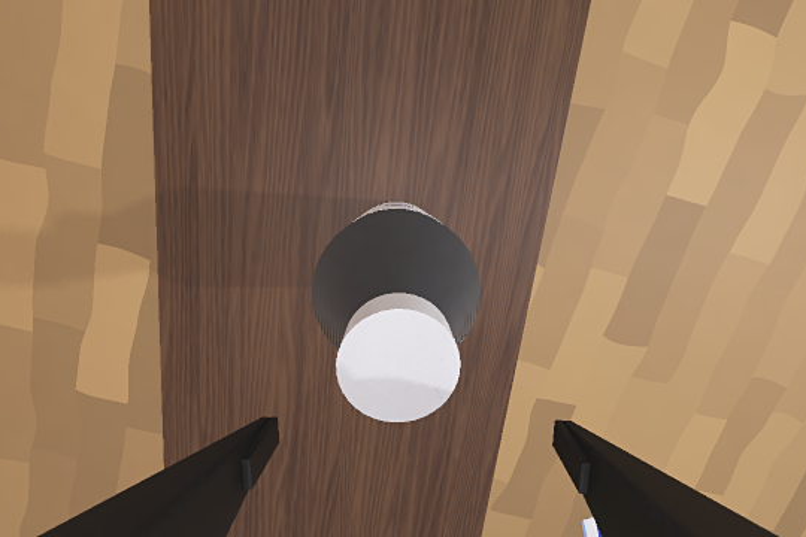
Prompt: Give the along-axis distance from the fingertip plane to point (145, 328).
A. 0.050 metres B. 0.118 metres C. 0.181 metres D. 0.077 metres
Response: C

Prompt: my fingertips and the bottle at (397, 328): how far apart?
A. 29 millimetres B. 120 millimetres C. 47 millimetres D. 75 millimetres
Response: A

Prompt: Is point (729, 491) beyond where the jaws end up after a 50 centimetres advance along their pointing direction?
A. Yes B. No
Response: B

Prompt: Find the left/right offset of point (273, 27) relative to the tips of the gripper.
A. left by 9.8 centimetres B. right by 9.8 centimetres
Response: A

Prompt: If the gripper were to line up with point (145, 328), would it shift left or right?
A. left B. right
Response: A

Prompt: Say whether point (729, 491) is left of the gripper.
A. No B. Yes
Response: A

